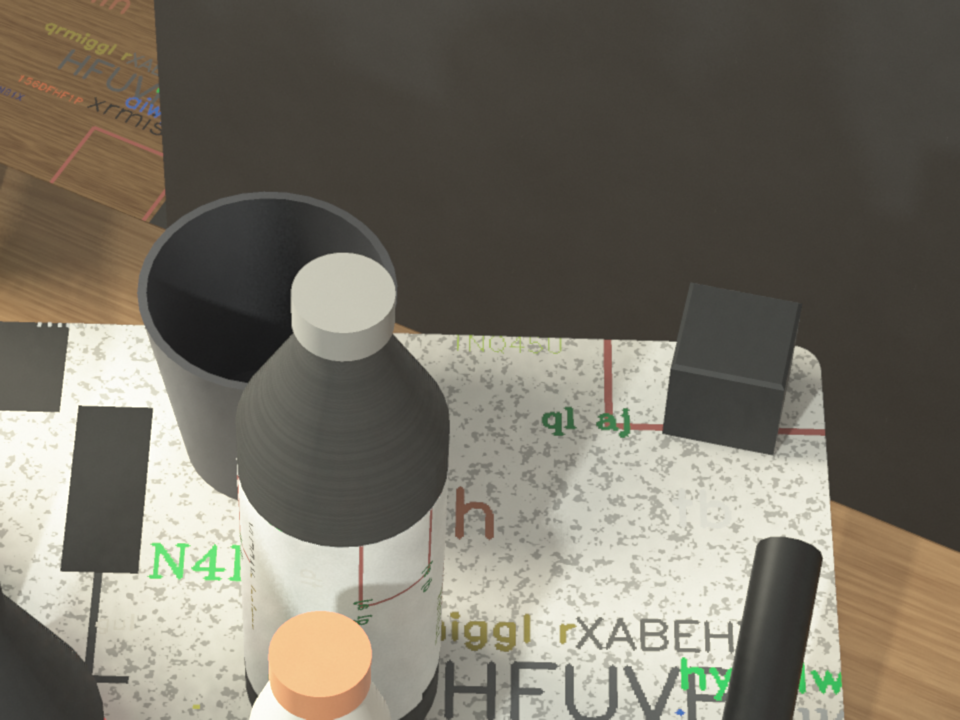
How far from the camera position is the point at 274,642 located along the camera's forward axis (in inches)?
38.10

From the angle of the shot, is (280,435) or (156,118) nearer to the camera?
(280,435)

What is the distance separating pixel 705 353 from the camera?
1.154 meters

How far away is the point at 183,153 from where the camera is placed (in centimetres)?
177.6

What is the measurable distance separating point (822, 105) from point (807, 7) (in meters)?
0.059

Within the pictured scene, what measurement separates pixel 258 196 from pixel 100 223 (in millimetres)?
117

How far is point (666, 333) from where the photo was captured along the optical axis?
1.697m

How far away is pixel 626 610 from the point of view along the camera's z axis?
1134 mm

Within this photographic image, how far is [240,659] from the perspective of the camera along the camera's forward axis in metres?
1.116

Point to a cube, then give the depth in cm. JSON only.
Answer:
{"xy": [731, 368], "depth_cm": 115.0}

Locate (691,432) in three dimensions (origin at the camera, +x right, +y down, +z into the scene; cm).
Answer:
(7.5, 2.6, 117.6)

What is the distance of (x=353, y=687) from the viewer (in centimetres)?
96.0

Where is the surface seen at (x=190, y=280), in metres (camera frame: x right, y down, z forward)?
(-0.100, -0.027, 1.144)

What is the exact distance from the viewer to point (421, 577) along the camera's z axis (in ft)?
3.385

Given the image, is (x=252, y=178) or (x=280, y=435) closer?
(x=280, y=435)

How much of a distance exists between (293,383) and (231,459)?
0.163 m

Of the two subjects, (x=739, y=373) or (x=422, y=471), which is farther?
(x=739, y=373)

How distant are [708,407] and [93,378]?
0.221 meters
